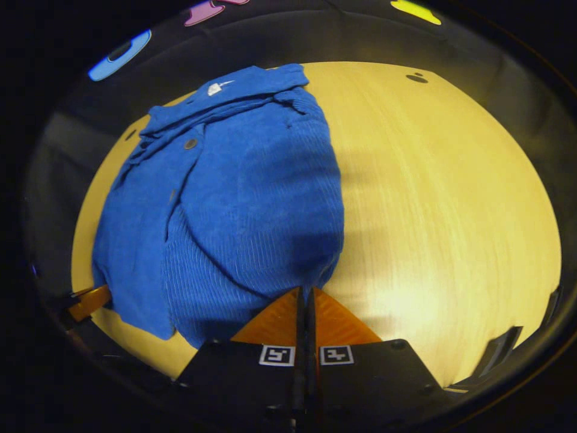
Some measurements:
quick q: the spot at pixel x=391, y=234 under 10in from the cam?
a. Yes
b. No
a. Yes
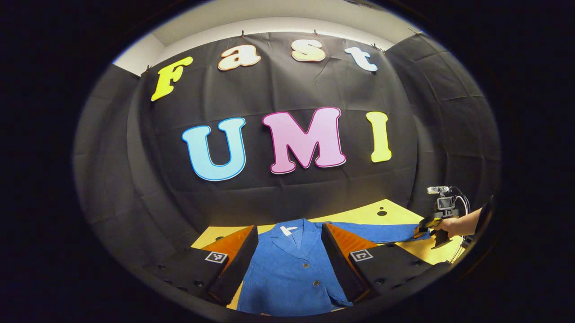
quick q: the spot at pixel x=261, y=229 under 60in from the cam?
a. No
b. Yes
b. Yes
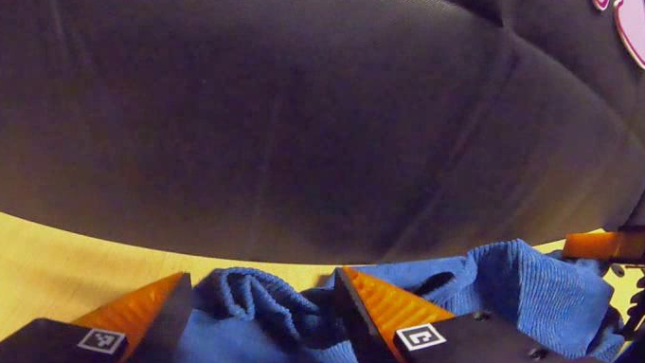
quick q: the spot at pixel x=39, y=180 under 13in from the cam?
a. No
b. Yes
b. Yes
